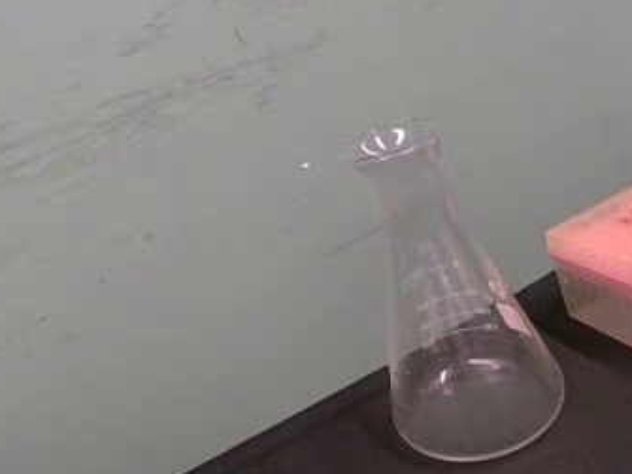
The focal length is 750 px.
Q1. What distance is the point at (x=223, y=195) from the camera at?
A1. approximately 617 millimeters

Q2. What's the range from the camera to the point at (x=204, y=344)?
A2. approximately 640 millimeters

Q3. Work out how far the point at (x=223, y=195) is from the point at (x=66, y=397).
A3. approximately 214 millimeters

